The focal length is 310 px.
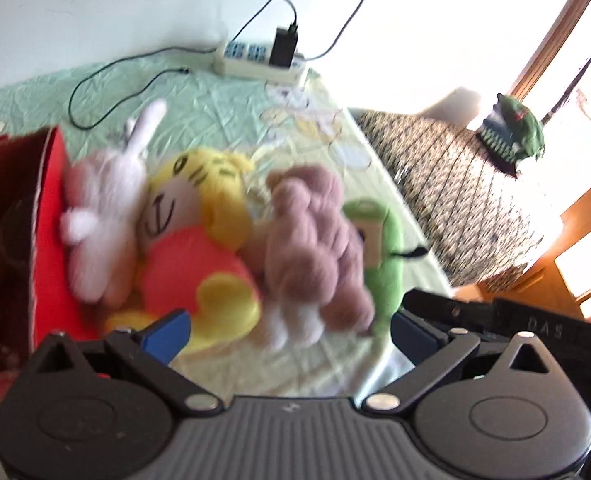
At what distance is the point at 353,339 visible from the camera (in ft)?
0.952

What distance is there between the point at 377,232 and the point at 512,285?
1287mm

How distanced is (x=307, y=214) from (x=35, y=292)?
0.180 m

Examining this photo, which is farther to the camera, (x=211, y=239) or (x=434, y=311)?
(x=211, y=239)

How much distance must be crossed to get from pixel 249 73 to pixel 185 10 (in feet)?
0.612

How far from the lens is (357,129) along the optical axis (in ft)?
1.566

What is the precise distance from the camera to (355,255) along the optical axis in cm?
23.5

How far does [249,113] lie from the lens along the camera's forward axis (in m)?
0.429

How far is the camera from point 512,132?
77.5 centimetres

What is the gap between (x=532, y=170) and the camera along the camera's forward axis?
83.2 cm

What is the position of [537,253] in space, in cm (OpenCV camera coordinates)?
(89.5, 5.1, 88.1)

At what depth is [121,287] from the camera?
215 millimetres

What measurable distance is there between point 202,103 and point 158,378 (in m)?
0.439

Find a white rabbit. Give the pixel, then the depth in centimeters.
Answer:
(106, 209), 19.4 centimeters

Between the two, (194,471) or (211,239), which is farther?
(211,239)

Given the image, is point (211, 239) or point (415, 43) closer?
point (211, 239)

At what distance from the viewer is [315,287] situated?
0.558 ft

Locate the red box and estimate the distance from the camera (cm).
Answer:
(50, 226), 15.6 cm

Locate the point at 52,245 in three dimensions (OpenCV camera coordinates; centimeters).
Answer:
(-15.8, 0.4, 15.5)

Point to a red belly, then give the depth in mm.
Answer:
(197, 231), 218 mm
